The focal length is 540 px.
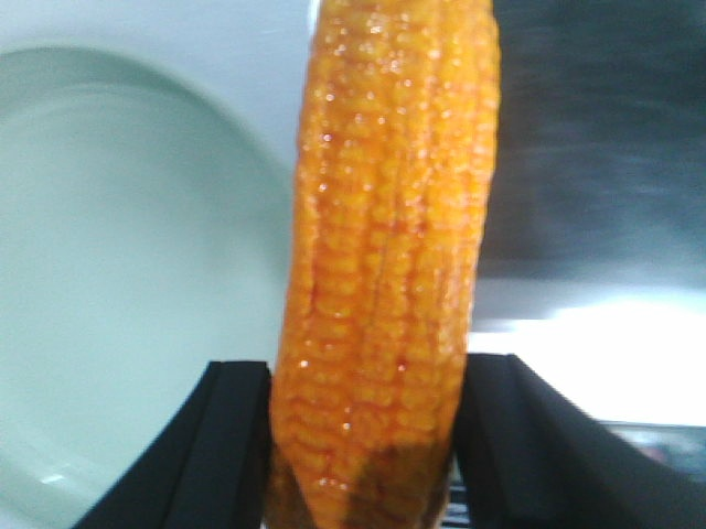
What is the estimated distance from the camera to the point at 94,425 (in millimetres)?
231

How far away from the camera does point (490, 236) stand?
16.4 centimetres

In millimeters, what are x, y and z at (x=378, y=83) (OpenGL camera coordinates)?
(5, 31, -100)

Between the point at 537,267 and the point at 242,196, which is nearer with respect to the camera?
the point at 537,267

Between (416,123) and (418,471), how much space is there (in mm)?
65

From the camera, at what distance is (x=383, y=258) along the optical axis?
0.331 feet

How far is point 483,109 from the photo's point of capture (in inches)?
4.12

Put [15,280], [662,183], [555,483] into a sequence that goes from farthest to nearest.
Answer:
[15,280], [662,183], [555,483]

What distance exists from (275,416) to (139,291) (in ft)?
0.451

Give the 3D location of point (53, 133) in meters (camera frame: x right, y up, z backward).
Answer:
(-0.116, 0.046, -0.215)

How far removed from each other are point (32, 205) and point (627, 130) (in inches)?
8.57

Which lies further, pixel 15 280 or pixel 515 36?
pixel 15 280

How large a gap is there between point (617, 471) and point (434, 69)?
0.073 metres

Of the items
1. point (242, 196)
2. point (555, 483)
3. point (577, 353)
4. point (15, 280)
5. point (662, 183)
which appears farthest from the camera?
point (15, 280)

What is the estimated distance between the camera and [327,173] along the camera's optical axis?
10.2 cm

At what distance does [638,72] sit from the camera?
5.89 inches

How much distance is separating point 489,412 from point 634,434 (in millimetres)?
109

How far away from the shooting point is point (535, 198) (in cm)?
15.8

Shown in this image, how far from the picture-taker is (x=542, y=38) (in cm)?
15.3

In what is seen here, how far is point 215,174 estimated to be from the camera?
0.207 meters

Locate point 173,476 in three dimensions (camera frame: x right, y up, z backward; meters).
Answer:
(-0.027, -0.035, -0.084)

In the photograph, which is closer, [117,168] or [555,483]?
[555,483]
